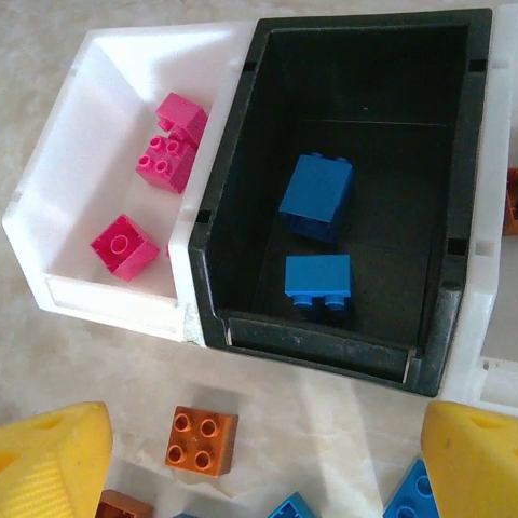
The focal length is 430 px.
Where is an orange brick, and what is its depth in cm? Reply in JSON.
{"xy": [202, 440], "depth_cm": 22.8}
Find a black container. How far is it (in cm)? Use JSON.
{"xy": [318, 340], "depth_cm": 20.7}
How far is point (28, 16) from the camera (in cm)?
44.1
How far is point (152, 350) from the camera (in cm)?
27.6
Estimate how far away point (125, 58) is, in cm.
28.8
